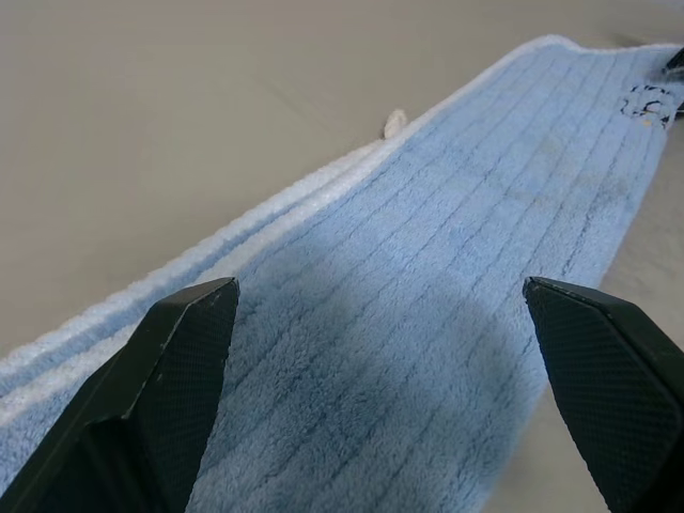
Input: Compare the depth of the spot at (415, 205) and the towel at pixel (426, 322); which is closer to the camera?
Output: The towel at pixel (426, 322).
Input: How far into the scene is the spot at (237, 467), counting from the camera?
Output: About 100 mm.
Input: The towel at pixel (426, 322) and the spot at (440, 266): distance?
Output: About 24 mm.
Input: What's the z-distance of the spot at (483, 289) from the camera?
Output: About 147 mm.
